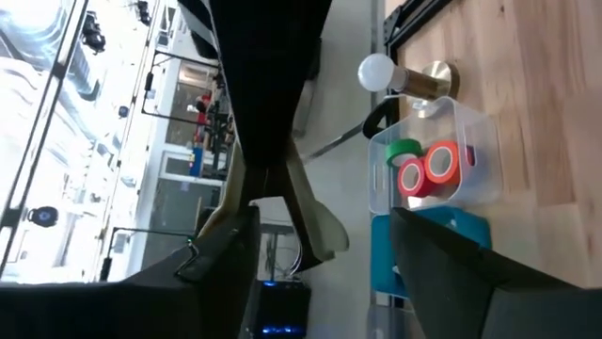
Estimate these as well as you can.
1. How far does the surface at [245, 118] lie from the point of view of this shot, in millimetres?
97 millimetres
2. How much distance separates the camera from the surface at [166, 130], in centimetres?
412.0 centimetres
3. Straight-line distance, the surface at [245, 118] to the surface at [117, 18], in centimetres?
514.2 centimetres
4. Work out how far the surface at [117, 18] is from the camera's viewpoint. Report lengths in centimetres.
408.3 centimetres
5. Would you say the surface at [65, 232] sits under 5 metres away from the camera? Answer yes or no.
yes
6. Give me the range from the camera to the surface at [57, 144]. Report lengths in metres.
3.656 metres
